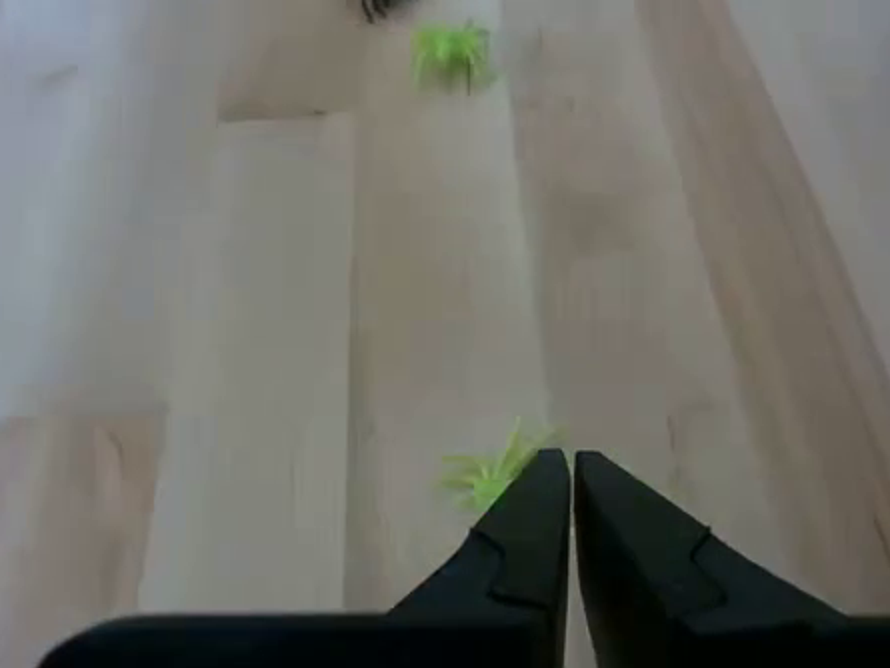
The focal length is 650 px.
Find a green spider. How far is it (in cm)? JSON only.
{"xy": [451, 49], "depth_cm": 20.4}
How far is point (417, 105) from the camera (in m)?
0.194
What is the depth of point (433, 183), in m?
0.180
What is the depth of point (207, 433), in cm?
15.0
